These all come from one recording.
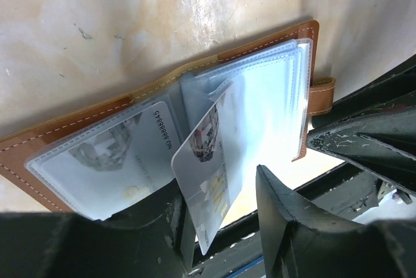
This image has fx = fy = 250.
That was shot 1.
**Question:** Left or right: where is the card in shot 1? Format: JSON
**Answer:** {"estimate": "left"}

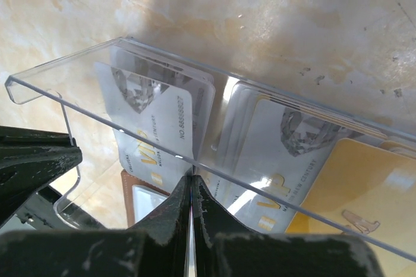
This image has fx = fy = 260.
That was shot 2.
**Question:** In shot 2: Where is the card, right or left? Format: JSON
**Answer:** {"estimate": "right"}

